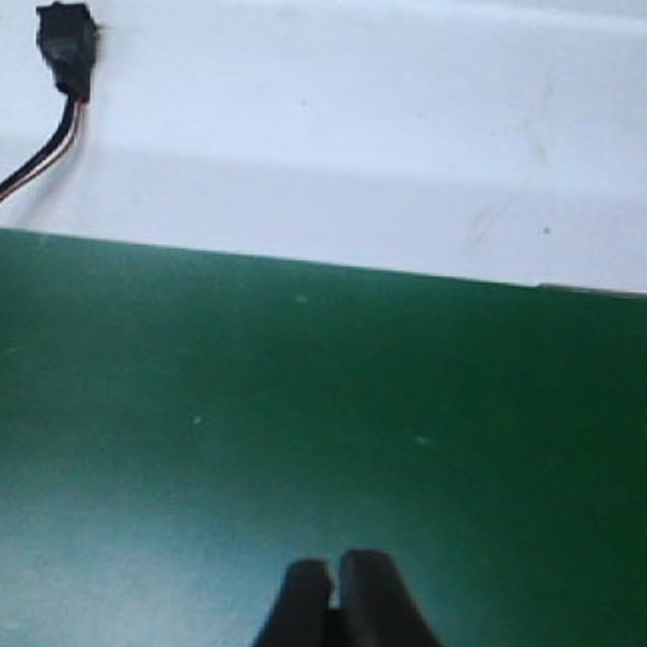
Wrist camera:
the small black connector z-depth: 39.3 centimetres
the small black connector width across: 2.1 centimetres
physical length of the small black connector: 3.8 centimetres
